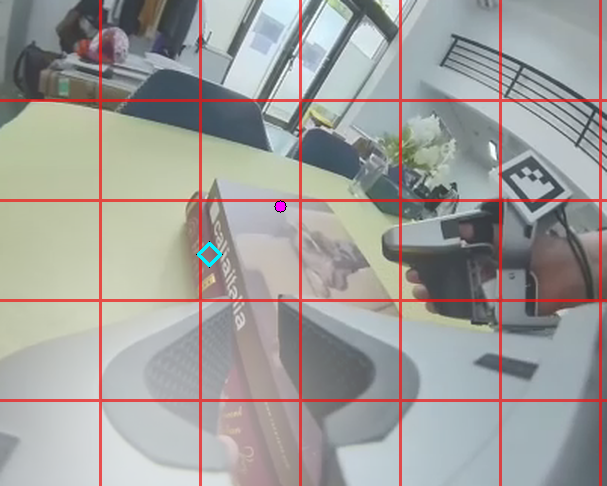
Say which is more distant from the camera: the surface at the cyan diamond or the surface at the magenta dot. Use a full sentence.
When the surface at the cyan diamond and the surface at the magenta dot are compared by camera distance, the farther is the surface at the magenta dot.
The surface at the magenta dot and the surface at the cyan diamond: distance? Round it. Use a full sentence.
The surface at the magenta dot and the surface at the cyan diamond sit about 4 in from each other.
